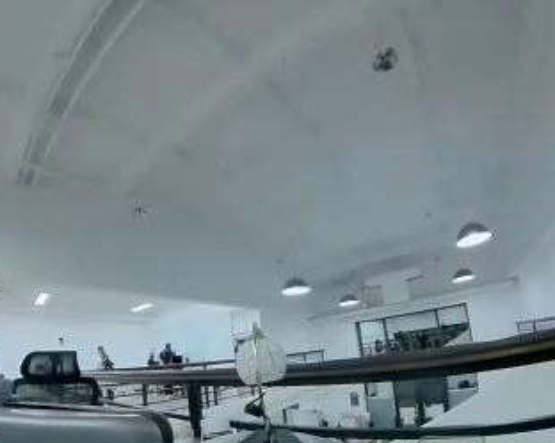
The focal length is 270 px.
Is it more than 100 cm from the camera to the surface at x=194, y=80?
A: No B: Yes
B: Yes
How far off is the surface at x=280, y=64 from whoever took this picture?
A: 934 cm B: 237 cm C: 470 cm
B: 237 cm
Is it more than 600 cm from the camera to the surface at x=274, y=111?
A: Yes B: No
B: No
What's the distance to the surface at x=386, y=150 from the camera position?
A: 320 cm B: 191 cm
A: 320 cm
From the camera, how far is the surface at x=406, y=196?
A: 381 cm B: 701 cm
A: 381 cm
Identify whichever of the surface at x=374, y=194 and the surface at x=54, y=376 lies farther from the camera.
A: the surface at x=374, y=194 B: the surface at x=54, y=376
A: the surface at x=374, y=194
